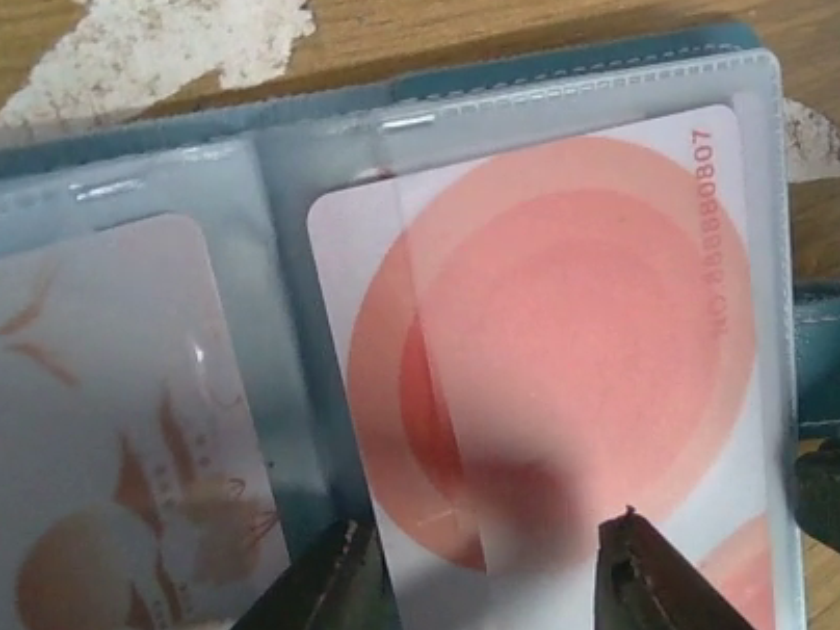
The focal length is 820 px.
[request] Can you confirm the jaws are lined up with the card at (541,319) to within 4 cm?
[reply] Yes
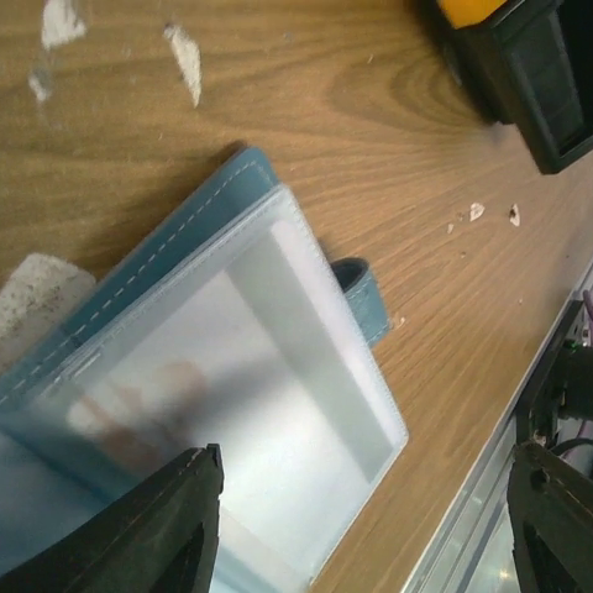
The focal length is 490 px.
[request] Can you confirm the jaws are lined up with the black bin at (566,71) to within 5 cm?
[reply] No
